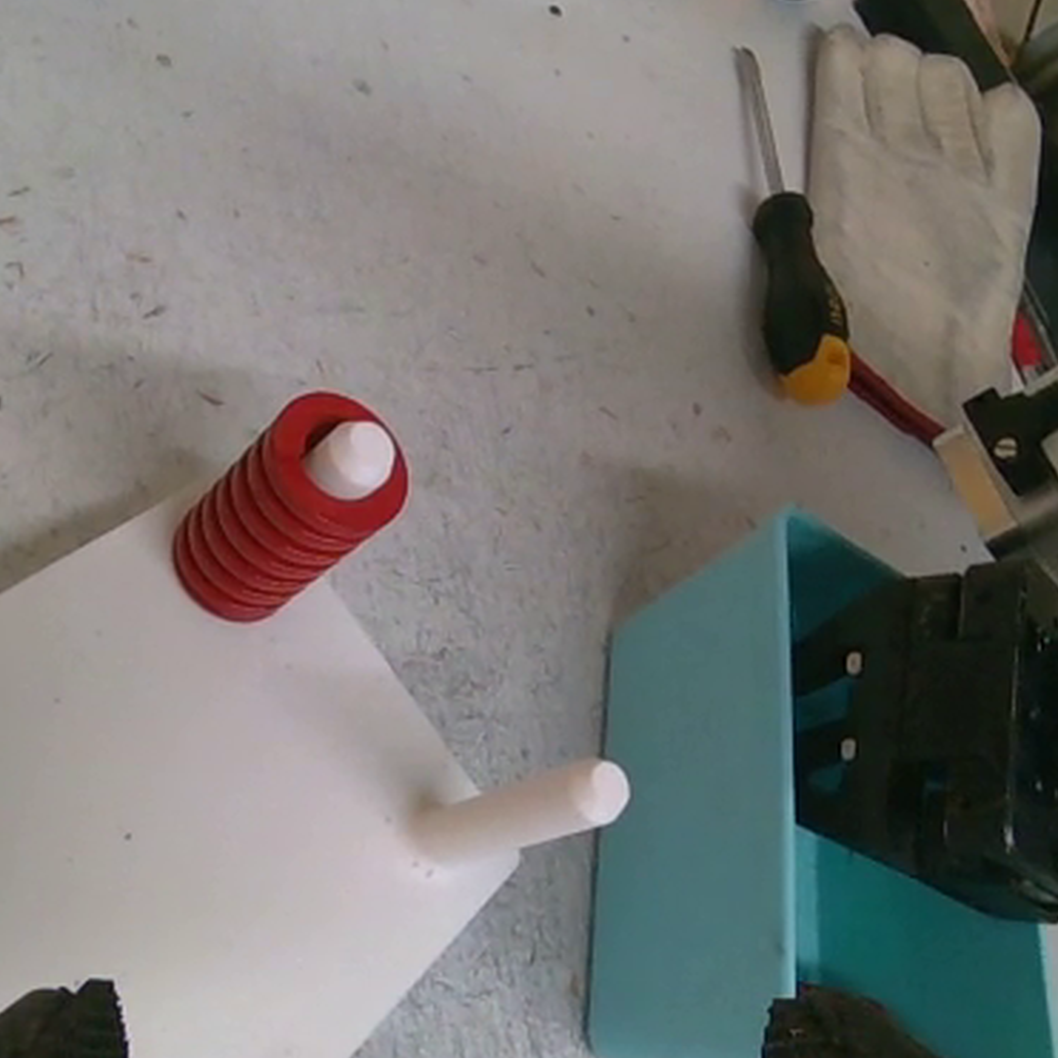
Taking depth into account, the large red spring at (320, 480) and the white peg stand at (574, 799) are 3 inches apart.
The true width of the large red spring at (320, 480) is 1 inch.
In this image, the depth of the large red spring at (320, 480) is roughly 8 inches.
